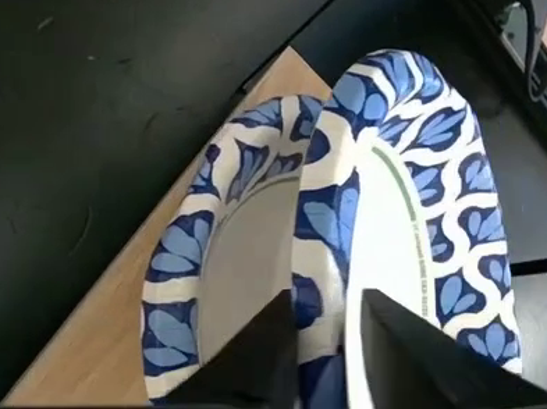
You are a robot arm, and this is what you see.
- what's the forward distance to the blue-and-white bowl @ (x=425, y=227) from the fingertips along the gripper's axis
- Only counting the approach direction, the blue-and-white bowl @ (x=425, y=227) is forward of the fingertip plane by 6.8 cm.
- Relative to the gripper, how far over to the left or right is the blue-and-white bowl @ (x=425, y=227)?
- Relative to the jaws, the side-to-side position of the blue-and-white bowl @ (x=425, y=227) is 3.8 cm to the right.
